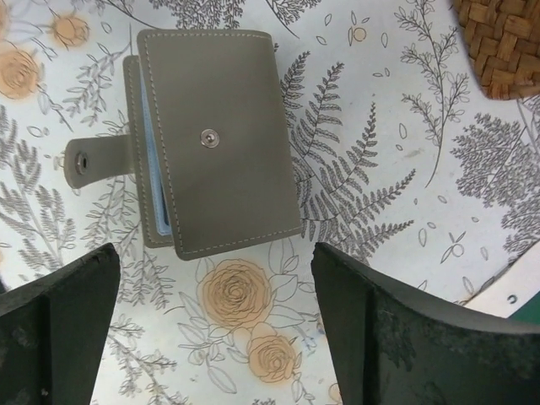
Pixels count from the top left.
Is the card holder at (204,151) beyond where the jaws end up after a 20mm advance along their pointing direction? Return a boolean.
true
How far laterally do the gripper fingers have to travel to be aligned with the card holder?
left: 5mm
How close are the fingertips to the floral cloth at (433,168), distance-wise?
roughly 136mm
